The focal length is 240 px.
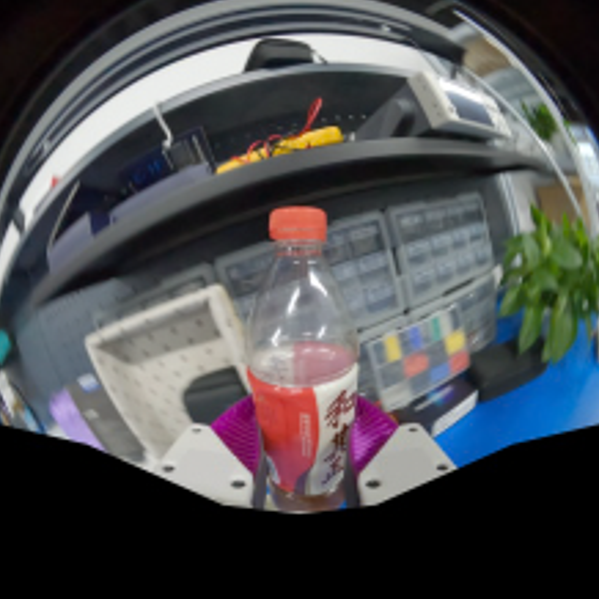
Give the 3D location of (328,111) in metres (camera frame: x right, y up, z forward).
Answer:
(0.066, 0.434, 0.423)

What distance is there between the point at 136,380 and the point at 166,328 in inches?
5.17

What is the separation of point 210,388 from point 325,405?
24.1 centimetres

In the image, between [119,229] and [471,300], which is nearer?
[119,229]

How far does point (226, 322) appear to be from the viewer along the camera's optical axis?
0.862 ft

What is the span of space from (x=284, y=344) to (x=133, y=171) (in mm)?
441

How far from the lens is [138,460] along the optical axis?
311mm

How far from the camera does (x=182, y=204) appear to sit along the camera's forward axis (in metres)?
0.19

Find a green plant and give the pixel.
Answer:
[559, 278]

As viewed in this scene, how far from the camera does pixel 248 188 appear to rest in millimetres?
209

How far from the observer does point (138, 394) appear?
0.33 m

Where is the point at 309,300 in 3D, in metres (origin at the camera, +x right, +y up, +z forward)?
(0.004, -0.001, 0.095)

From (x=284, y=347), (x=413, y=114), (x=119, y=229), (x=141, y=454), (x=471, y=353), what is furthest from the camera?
(x=471, y=353)

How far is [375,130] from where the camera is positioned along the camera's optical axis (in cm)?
32.7

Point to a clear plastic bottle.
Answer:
(303, 361)

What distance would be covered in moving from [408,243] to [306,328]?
1.134 ft

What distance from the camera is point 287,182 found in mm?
242

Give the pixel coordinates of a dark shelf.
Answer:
(240, 210)

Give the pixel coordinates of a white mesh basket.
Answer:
[163, 353]

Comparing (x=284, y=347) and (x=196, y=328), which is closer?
(x=284, y=347)

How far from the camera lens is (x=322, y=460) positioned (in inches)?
4.11
